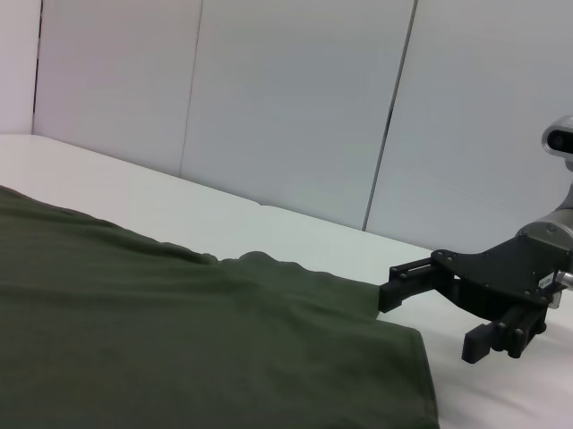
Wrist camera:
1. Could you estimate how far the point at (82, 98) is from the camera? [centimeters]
108.2 centimeters
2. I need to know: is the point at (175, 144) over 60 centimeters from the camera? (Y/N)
Y
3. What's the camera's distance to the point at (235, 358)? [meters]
0.402 meters
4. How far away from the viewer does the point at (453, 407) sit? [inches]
15.5 inches
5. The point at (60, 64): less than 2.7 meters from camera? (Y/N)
Y
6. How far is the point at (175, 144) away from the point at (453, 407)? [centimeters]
73.9 centimeters
